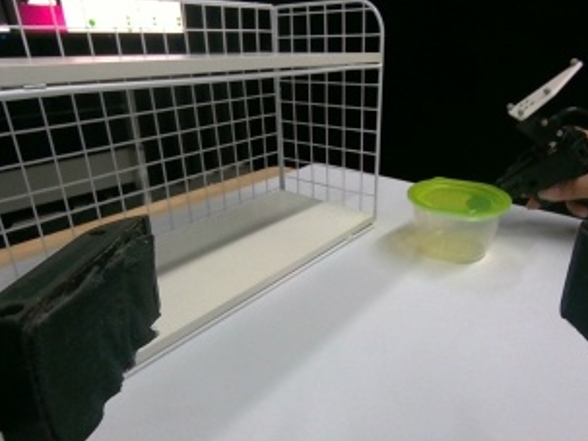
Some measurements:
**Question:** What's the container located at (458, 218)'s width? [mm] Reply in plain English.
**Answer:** The container located at (458, 218) measures 79mm across.

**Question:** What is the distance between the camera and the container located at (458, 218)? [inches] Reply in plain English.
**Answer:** The container located at (458, 218) is at a depth of 15.5in.

